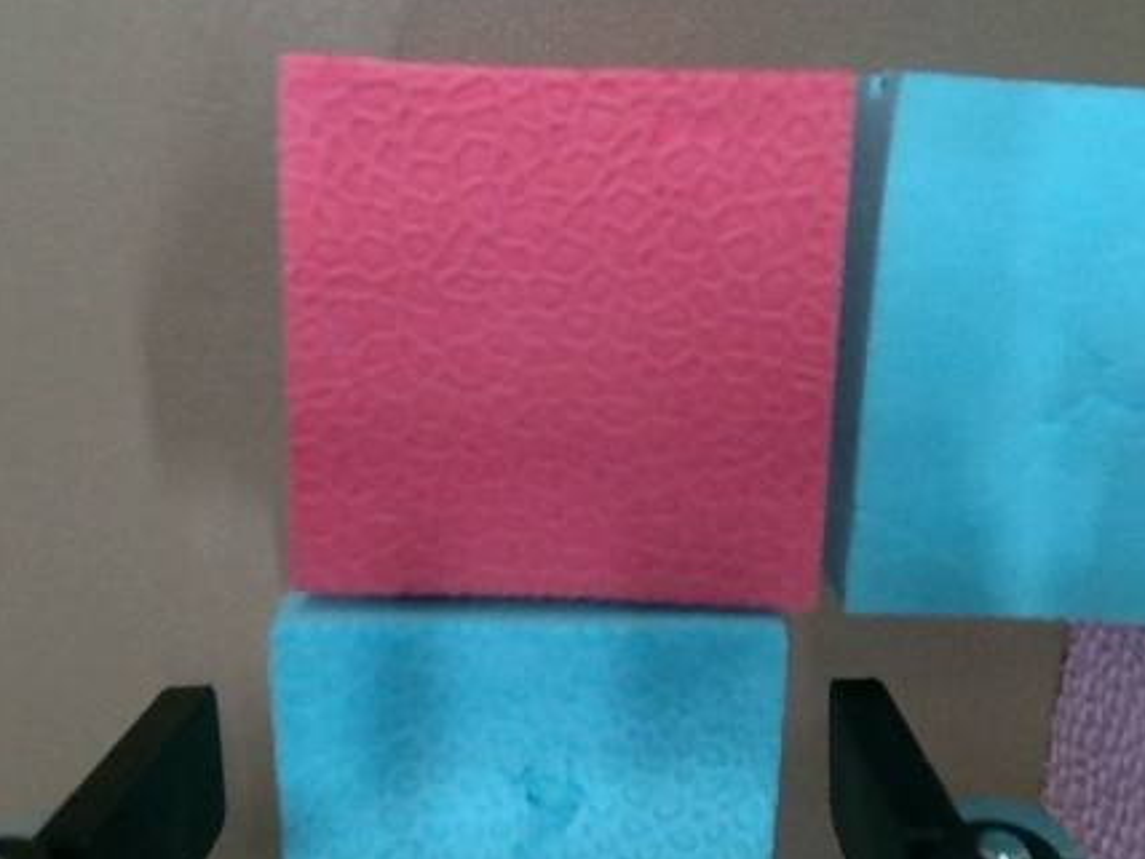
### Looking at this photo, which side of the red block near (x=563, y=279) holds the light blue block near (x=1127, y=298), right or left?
Right

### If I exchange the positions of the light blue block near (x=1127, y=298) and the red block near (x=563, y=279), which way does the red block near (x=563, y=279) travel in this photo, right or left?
Right

